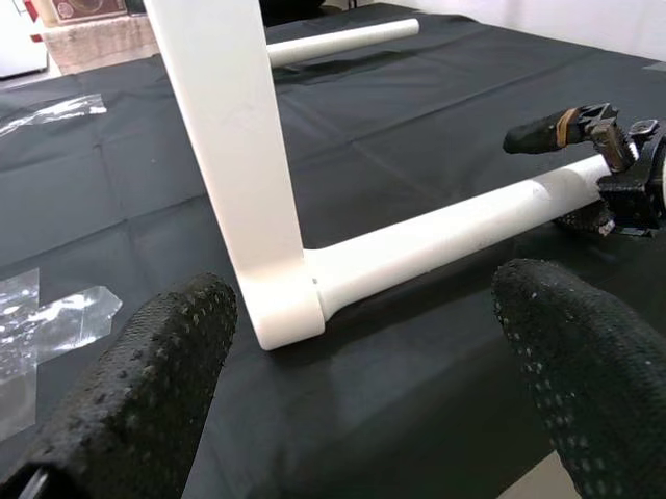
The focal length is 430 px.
* **estimated depth of the black sheet at column 437, row 124:** 0.448m
* **Distance (the black sheet at column 437, row 124, pixel column 469, row 267):** 0.228m
* **pixel column 429, row 145 depth:** 0.413m
* **nearest to cam (pixel column 302, row 438|pixel column 469, row 267):** pixel column 302, row 438
* **pixel column 548, row 179 observed depth:** 0.263m
* **proximity winner pixel column 142, row 163 vs pixel column 98, row 56:** pixel column 142, row 163
* **distance camera to pixel column 77, row 299:** 0.284m
* **estimated 3D distance, pixel column 429, row 145 to pixel column 548, row 179:** 0.166m
